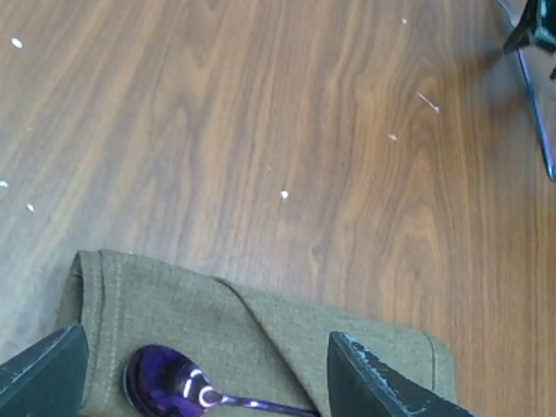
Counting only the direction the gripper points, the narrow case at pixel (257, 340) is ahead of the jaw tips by 101 mm.
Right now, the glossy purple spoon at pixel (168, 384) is 152 mm from the gripper tips.
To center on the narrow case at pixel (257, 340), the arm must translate right.
